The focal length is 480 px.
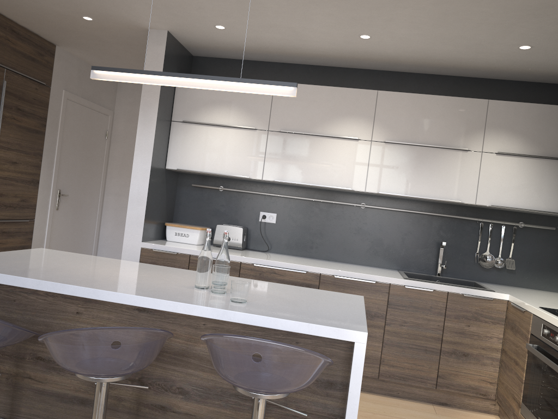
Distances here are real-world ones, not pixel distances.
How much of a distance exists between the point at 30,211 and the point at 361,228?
3.02 metres

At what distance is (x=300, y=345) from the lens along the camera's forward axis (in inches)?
76.3

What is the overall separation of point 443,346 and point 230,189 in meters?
2.11

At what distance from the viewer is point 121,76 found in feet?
7.50

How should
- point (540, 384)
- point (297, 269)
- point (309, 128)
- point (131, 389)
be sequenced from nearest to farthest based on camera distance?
point (131, 389)
point (540, 384)
point (297, 269)
point (309, 128)

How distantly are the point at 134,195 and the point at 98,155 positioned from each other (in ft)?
6.69

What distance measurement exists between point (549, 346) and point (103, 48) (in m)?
4.21

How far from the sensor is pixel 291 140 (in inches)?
152

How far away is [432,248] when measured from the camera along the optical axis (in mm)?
3983

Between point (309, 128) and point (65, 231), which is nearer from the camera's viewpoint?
point (309, 128)

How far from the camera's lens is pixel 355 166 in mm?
3776

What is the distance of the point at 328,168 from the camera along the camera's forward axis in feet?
12.5

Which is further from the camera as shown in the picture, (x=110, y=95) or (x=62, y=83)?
(x=110, y=95)

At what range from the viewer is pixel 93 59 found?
16.0 feet

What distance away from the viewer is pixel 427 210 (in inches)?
157

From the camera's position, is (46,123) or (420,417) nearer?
(420,417)

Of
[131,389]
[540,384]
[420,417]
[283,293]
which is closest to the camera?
[131,389]

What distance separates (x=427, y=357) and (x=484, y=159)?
1522 mm

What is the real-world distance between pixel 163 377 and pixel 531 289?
3085mm

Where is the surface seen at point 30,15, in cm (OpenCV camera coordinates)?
(-195, -152, 379)

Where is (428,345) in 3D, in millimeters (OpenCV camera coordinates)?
(1053, 957, 3400)

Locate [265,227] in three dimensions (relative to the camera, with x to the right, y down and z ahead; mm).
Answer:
(-116, 159, 4202)

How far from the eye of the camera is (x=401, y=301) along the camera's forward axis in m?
3.43
